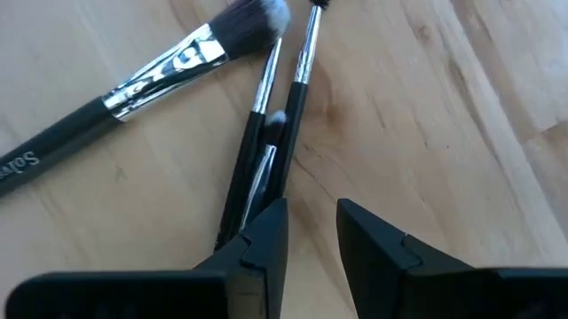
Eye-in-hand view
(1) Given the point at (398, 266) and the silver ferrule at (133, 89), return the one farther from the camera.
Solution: silver ferrule at (133, 89)
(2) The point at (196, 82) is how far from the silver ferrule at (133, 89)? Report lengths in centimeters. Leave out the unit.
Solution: 2.2
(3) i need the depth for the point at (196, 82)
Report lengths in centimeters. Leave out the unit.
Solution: 11.2
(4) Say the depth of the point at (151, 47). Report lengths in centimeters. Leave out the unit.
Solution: 11.1
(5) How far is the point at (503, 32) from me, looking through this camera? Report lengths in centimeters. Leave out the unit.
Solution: 11.4
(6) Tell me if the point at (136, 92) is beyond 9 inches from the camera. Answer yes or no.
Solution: no
